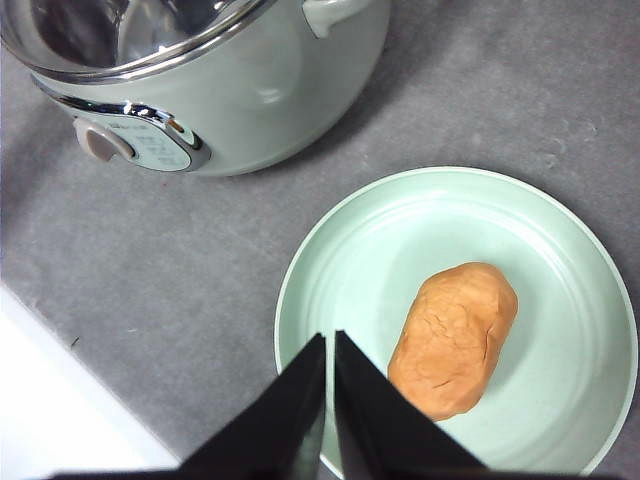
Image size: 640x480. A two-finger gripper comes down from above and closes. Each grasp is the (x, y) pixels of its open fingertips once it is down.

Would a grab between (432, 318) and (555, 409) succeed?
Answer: No

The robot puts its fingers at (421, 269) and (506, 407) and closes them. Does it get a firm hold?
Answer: Yes

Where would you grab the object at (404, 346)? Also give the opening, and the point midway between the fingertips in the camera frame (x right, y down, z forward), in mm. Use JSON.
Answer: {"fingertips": [[395, 306], [520, 364]], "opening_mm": 72, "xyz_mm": [70, 53, 254]}

